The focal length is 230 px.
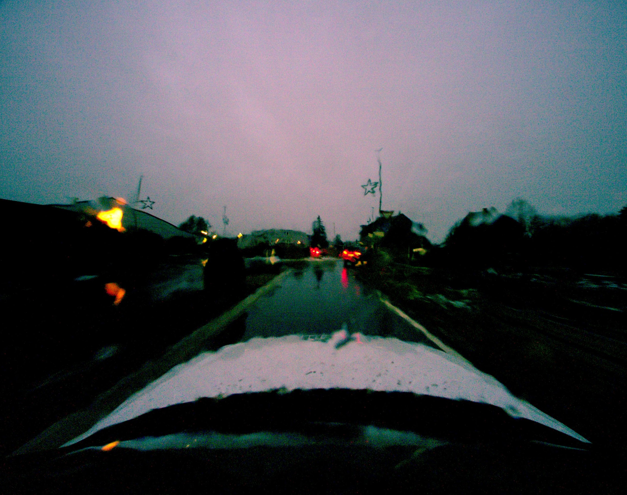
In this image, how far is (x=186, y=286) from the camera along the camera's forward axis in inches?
244

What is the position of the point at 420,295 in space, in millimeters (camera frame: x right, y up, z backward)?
(3274, -1566, -7521)

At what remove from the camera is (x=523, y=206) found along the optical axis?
19.8 meters

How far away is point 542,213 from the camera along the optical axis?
18.7 m

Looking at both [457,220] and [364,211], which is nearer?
[364,211]

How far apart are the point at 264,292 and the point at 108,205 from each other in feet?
120

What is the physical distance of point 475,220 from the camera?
5238 cm

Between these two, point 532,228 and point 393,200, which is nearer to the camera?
point 393,200

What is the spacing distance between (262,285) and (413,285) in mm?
5556

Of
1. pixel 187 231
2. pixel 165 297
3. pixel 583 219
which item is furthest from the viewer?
pixel 187 231

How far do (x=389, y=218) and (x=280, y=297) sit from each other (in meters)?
9.87

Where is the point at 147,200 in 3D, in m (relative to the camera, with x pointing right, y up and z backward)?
(-17.06, 4.48, -23.44)

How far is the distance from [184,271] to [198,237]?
15468 mm

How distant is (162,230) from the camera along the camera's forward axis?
38.2 meters

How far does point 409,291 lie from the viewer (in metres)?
7.84

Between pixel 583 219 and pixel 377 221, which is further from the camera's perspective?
pixel 583 219

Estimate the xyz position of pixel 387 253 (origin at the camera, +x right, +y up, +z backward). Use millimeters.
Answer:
(11946, -1246, -40310)

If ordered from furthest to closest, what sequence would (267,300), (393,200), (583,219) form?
(583,219) → (393,200) → (267,300)

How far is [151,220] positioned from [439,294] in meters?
42.1

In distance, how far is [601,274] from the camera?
14686 millimetres

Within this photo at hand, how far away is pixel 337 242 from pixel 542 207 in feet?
155

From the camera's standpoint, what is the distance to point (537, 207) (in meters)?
18.8

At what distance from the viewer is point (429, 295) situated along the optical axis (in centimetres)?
760
